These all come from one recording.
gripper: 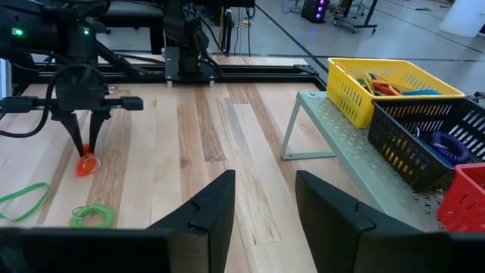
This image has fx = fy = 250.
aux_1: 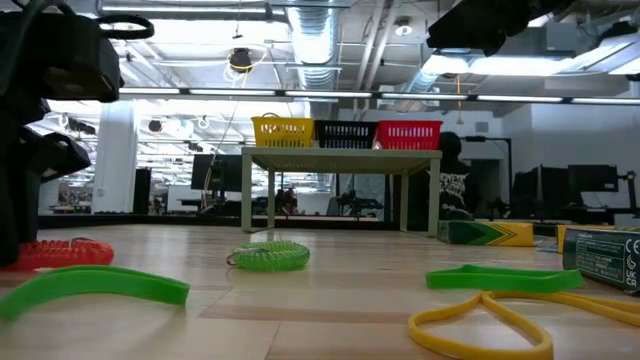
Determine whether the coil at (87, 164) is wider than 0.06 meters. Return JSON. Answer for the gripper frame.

{"estimate": false}

